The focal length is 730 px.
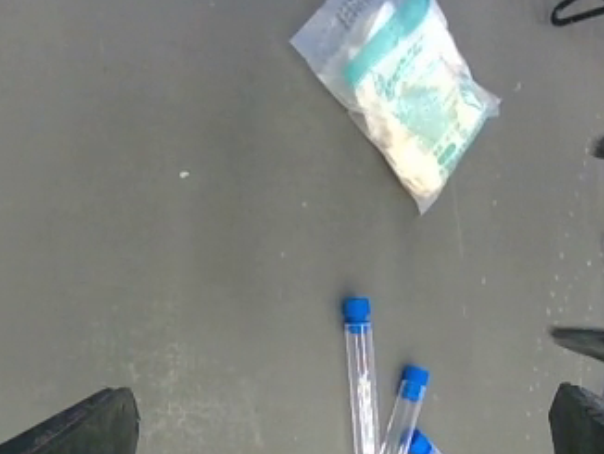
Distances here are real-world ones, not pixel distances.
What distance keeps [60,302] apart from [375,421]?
169mm

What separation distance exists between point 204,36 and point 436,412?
0.23m

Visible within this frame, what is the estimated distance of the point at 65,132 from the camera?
292mm

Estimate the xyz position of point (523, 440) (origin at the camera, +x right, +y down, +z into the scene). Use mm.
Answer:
(137, 132, 431)

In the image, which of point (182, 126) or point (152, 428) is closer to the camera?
point (152, 428)

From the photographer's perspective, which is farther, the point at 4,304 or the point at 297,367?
the point at 297,367

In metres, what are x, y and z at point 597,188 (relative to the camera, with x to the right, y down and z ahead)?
(0.204, -0.027, 0.495)

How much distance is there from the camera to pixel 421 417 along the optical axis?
385 mm

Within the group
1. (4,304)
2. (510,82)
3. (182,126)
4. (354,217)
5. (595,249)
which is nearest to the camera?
(4,304)

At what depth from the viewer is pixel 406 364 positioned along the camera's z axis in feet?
1.25

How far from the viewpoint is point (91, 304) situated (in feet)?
0.95

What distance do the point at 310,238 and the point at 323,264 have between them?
15mm

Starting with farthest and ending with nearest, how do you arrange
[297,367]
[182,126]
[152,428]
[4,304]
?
[297,367]
[182,126]
[152,428]
[4,304]

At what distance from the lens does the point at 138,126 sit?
0.31 meters

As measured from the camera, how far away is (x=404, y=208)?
39.1 centimetres

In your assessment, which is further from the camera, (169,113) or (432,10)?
(432,10)

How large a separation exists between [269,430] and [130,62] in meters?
0.17

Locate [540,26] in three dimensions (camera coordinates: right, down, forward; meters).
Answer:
(0.152, -0.127, 0.471)

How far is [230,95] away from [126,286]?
0.10m

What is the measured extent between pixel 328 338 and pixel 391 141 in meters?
0.10

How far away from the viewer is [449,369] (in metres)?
0.40

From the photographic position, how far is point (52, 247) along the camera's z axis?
28.4 centimetres

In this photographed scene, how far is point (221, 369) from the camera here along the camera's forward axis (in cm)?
31.9
